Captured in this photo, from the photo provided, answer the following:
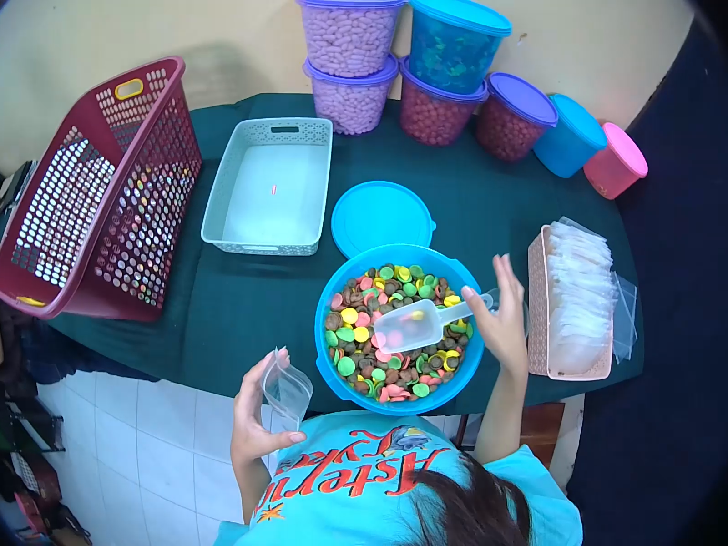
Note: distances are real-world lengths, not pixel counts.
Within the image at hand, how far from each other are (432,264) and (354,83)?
404 mm

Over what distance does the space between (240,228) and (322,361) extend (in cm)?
36.1

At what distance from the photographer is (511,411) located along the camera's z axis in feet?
0.900

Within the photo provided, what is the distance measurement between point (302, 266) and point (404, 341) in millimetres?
260

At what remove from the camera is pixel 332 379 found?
0.978ft

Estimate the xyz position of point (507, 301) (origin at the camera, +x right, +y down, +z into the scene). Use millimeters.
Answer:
(164, 33, 289)

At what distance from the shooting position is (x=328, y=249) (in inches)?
21.49

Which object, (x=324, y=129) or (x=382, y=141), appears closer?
(x=324, y=129)

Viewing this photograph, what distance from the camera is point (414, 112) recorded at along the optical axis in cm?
56.7

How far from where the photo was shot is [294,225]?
537 mm

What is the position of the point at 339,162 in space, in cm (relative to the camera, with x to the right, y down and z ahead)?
(-5.6, -25.9, 62.0)

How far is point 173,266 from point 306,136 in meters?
0.425

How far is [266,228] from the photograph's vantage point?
1.747 ft

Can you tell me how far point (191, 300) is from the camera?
0.478m

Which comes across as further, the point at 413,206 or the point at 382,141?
the point at 382,141

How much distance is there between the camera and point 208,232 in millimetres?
454

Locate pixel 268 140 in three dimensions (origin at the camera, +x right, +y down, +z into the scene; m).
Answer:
(-0.227, -0.320, 0.591)

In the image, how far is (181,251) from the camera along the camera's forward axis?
1.670 feet

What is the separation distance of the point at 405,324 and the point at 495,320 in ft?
0.403

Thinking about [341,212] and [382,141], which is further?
[382,141]

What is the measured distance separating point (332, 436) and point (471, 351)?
0.209 meters
